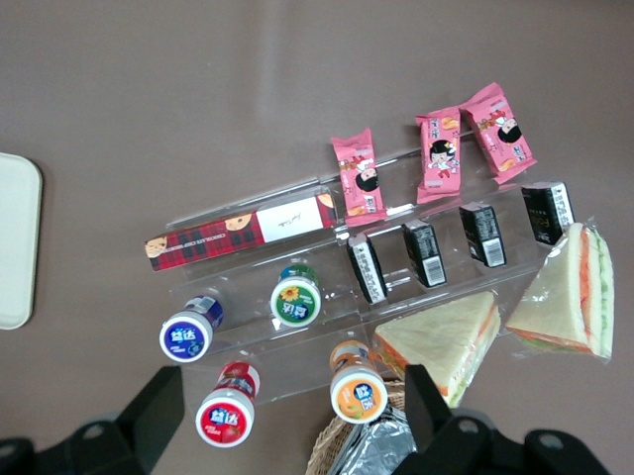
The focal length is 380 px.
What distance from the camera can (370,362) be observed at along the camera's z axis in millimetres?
409

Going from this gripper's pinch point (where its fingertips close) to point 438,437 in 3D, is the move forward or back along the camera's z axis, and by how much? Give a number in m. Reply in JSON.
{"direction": "back", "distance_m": 0.061}

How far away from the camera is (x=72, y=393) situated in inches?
24.01

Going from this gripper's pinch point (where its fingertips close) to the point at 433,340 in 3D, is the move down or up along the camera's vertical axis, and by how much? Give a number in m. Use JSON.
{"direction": "down", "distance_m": 0.051}

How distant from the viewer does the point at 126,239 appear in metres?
0.58

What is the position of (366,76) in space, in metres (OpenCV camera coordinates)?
(0.064, -0.232, 0.547)

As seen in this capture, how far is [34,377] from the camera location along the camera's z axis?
605 millimetres

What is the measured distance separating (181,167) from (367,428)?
1.528 feet

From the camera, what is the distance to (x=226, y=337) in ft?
1.79

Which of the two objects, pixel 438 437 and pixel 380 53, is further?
pixel 380 53

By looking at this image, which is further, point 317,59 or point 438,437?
point 317,59

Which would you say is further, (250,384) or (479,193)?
(479,193)

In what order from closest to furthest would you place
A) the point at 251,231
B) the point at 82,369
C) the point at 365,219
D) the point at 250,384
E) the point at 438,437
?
the point at 438,437 < the point at 250,384 < the point at 251,231 < the point at 365,219 < the point at 82,369

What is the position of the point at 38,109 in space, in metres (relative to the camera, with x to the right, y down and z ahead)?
(-0.410, -0.187, 0.547)

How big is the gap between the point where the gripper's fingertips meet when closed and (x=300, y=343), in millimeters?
413

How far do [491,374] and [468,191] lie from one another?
0.30 metres

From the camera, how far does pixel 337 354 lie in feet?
1.41

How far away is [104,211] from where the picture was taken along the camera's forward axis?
569mm

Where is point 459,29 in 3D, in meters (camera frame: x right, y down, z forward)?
(0.196, -0.298, 0.539)

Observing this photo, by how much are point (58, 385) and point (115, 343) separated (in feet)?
0.39

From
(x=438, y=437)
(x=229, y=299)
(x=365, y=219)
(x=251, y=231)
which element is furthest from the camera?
(x=229, y=299)

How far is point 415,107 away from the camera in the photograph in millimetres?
554

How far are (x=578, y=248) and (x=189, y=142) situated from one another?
1.681 feet

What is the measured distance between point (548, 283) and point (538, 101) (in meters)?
0.30

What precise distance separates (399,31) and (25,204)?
604 mm

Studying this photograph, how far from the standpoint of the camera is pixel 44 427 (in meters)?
0.62

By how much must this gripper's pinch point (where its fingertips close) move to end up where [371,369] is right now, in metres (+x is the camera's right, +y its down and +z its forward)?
(0.061, 0.079, 0.228)
